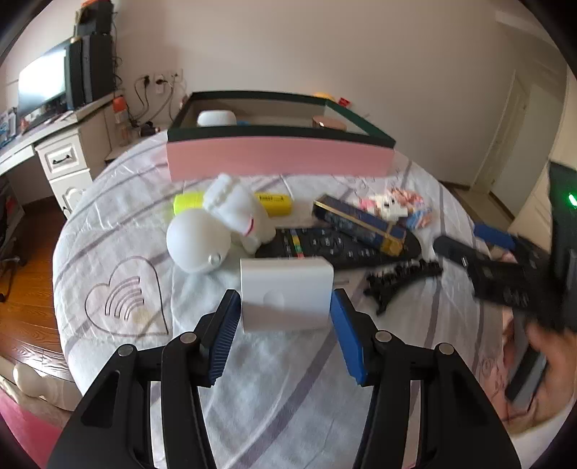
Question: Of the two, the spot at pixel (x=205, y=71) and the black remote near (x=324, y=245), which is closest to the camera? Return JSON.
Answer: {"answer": "black remote near (x=324, y=245)"}

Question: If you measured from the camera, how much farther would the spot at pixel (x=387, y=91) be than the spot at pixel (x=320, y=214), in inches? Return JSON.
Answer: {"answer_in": 41.0}

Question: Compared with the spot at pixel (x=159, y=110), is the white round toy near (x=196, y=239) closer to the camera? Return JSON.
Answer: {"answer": true}

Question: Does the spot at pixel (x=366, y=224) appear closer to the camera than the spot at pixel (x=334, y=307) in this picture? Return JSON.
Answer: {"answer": false}

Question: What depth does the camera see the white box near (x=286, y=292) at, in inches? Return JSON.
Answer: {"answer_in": 4.4}

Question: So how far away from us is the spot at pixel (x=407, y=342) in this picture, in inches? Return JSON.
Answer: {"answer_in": 4.8}

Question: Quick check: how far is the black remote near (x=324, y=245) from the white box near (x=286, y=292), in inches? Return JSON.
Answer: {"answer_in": 2.5}

